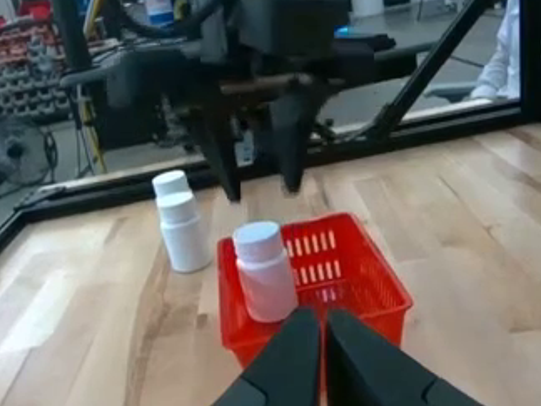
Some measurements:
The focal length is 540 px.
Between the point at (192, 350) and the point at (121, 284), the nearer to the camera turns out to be the point at (192, 350).
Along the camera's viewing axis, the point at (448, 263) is 0.433 m out.
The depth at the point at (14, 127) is 3.361 m.
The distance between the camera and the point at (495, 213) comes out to 0.512 m.
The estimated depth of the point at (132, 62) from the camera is 0.320 m.
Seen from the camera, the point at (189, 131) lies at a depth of 0.369 m.
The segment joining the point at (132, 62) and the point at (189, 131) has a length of 0.065 m.
